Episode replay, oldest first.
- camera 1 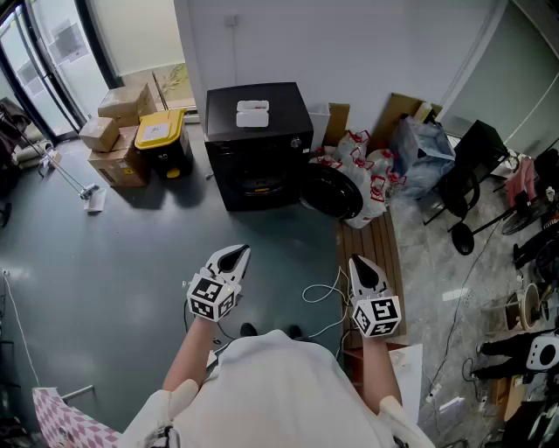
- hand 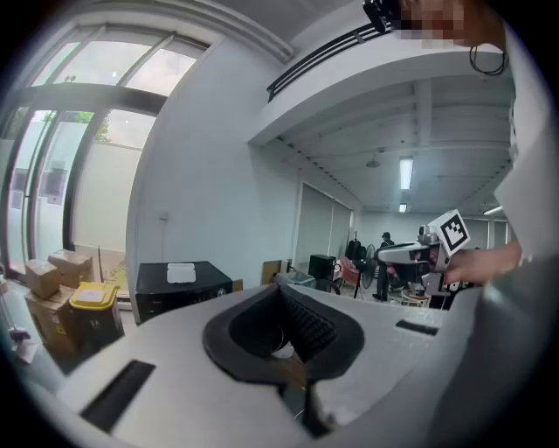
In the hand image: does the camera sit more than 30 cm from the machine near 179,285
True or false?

True

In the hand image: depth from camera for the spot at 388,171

About 237 cm

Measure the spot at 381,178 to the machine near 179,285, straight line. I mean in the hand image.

About 406 cm

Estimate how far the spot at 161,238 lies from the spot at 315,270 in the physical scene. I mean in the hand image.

About 268 cm

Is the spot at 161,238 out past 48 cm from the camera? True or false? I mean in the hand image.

True

